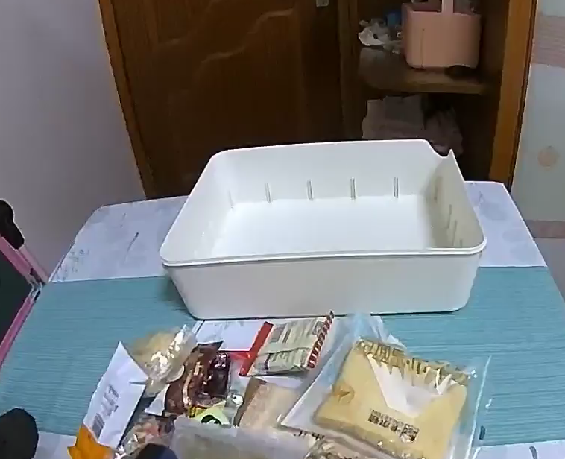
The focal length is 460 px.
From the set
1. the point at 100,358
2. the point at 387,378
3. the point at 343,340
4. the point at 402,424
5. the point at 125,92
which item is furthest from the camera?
the point at 125,92

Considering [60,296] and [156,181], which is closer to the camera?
[60,296]

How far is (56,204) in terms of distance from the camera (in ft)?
4.34

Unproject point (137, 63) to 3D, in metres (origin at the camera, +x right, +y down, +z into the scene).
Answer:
(-0.566, -0.641, 1.604)

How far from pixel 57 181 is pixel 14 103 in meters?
0.31

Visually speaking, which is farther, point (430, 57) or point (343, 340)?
point (430, 57)

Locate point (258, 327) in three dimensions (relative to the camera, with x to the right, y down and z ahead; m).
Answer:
(-0.026, 0.098, 0.455)

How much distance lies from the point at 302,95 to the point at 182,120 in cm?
47.0

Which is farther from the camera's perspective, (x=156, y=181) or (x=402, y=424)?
(x=156, y=181)

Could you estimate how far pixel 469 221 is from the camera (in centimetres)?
43.6

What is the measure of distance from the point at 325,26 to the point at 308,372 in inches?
52.45

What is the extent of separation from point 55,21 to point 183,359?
135.2cm

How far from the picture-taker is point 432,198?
59.8 cm

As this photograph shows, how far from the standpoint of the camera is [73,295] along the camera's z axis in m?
0.56

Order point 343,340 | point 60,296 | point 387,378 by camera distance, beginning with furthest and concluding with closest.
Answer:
point 60,296 > point 343,340 > point 387,378

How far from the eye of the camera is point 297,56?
1.52 m

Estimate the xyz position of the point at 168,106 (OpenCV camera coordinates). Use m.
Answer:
(-0.451, -0.481, 1.694)

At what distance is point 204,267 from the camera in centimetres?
42.1

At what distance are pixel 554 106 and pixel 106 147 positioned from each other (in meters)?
1.45

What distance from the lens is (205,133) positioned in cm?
173.7

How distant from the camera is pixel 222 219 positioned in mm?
615

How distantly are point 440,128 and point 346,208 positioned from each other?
790 mm

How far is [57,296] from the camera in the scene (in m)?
0.56
